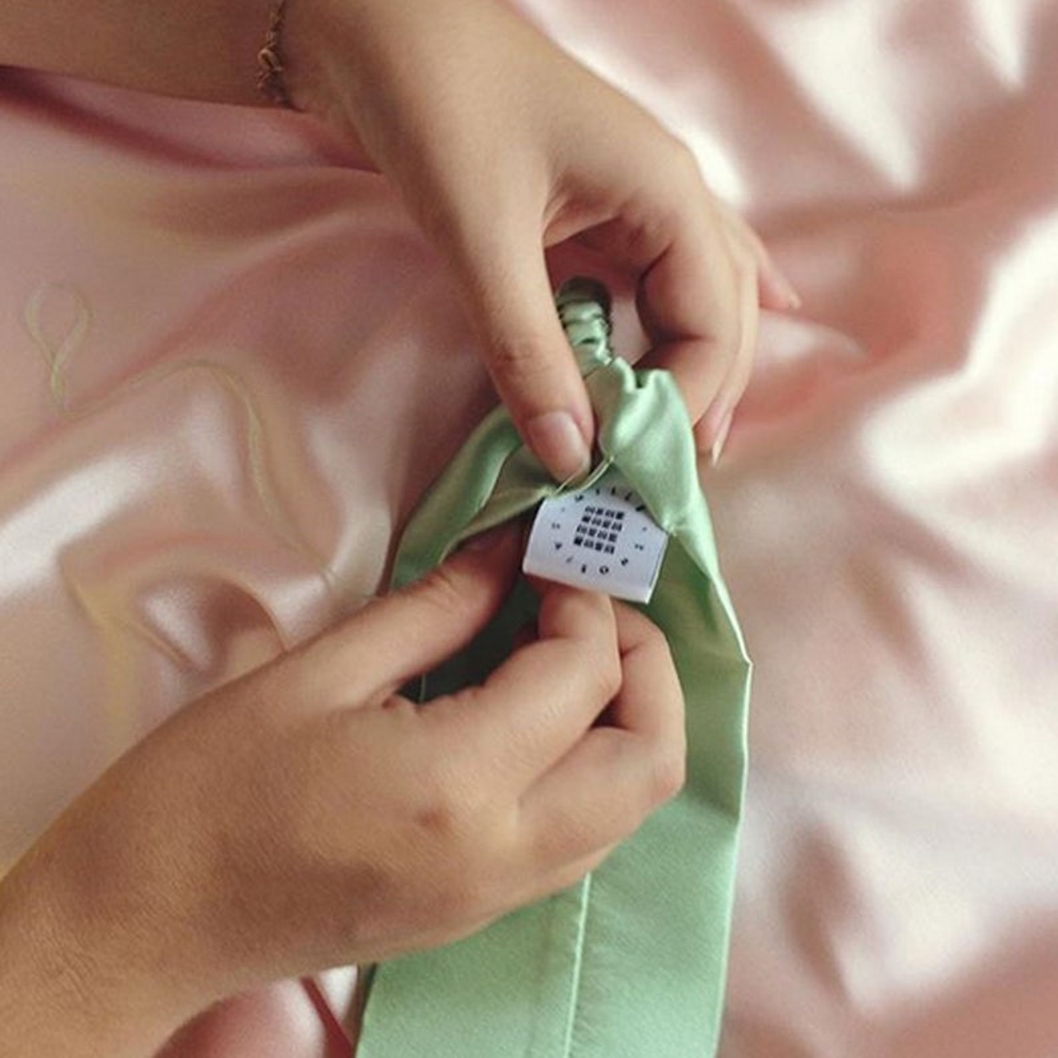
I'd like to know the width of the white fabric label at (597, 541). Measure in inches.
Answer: approx. 1.3in
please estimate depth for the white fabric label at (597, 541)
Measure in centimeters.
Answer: approx. 55.6cm
